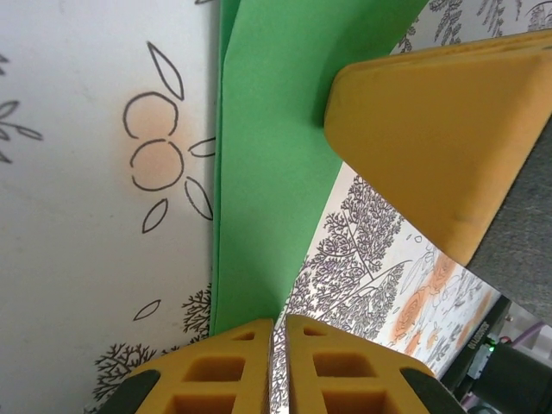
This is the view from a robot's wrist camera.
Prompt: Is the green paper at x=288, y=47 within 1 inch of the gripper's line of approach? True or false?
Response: False

